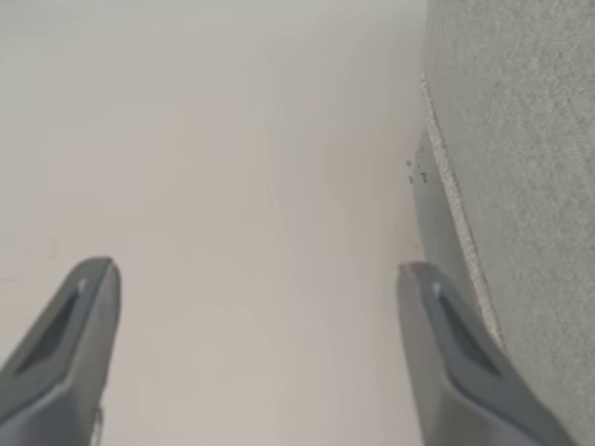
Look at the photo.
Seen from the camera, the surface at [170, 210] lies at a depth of 45.4 cm.
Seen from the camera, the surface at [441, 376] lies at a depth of 8.7 cm.
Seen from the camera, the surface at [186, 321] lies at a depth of 41.3 cm.
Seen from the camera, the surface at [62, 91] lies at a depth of 51.2 cm.
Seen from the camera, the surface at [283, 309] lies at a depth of 41.5 cm.
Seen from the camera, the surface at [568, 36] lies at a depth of 18.9 cm.
